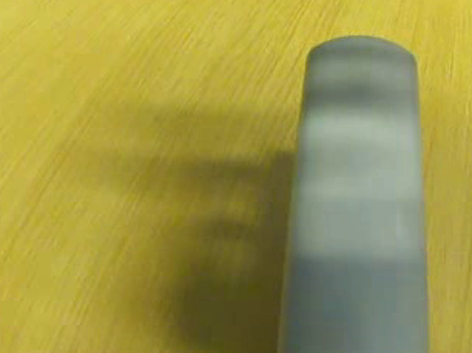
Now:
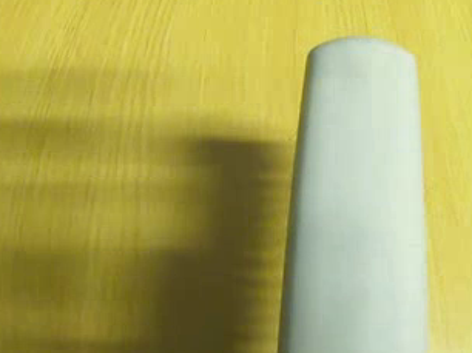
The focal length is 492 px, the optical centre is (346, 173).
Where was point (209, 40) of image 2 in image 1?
hidden
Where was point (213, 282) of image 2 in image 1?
hidden
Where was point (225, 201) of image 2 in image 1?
hidden
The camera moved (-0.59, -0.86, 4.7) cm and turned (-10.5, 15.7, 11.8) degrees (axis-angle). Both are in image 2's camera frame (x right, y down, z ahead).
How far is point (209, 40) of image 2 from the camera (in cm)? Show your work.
Match in image 1: hidden, so can't triangulate
Estimated depth: about 30.1 cm
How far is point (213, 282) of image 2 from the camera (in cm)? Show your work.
Match in image 1: hidden, so can't triangulate
Estimated depth: about 23.1 cm
